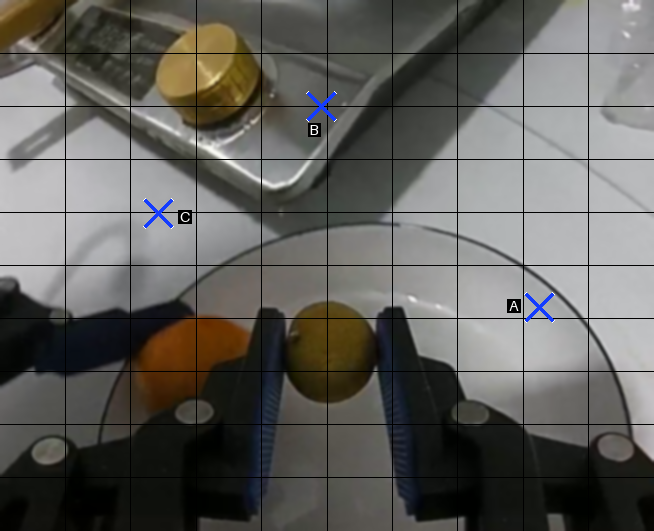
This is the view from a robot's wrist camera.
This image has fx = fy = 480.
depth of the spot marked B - 17.2cm.
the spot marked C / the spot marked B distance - 12.5cm.
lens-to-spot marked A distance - 16.2cm.
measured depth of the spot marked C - 25.3cm.
